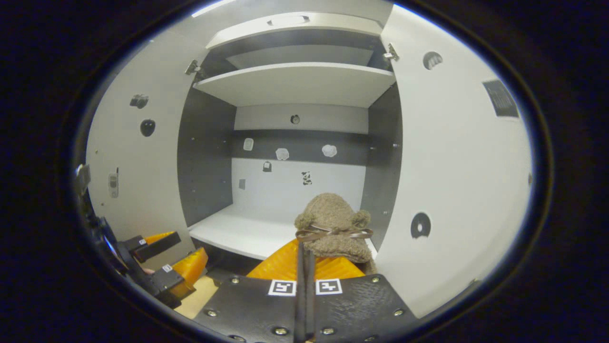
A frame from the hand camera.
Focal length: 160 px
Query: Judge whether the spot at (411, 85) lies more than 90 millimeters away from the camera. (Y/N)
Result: Y
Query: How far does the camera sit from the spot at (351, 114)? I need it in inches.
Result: From the lens, the spot at (351, 114) is about 19.0 inches away.
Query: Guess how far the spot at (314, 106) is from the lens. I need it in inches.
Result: From where the picture was taken, the spot at (314, 106) is about 19.5 inches away.
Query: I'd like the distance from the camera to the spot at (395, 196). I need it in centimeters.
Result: The distance from the camera to the spot at (395, 196) is 25.0 centimeters.
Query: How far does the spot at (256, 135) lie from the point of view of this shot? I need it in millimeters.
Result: The range from the camera to the spot at (256, 135) is 533 millimeters.
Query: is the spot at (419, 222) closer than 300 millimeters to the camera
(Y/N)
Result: Y
